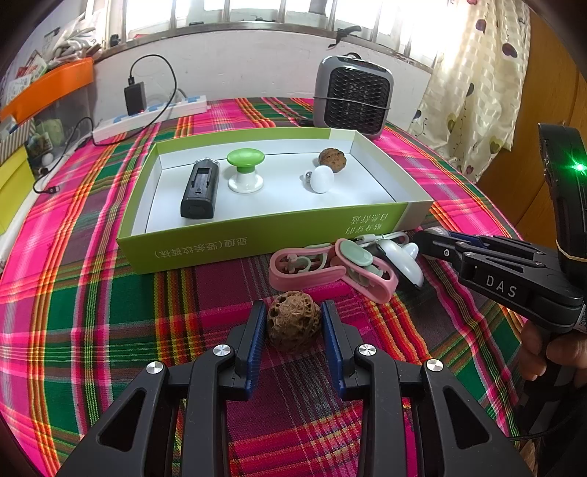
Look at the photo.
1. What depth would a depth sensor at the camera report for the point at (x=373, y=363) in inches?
2.7 inches
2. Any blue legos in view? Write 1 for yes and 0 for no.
0
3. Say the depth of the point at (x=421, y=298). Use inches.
5.7 inches
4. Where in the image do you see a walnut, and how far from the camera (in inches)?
(x=292, y=319), 3.9 inches
